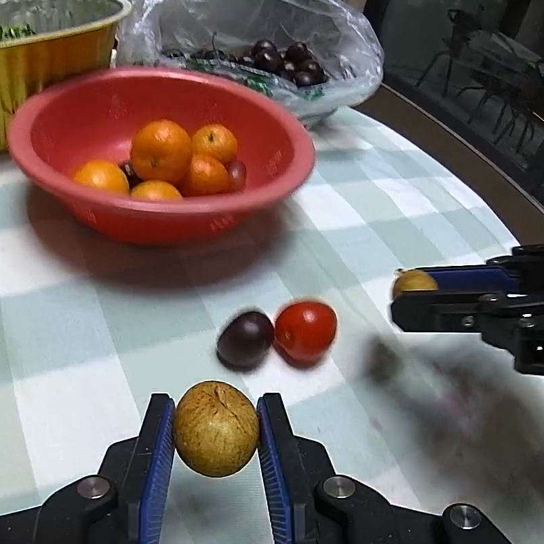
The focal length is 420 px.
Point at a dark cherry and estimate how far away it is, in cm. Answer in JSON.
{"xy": [245, 339], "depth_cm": 19.6}
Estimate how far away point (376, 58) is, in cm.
32.5
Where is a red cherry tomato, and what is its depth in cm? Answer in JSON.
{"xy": [306, 332], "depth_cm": 20.2}
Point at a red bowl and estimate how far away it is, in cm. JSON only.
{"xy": [63, 139], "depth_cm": 27.3}
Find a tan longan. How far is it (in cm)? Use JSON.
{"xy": [216, 439], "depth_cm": 10.4}
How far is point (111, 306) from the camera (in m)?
0.219
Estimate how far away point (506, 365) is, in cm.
24.3
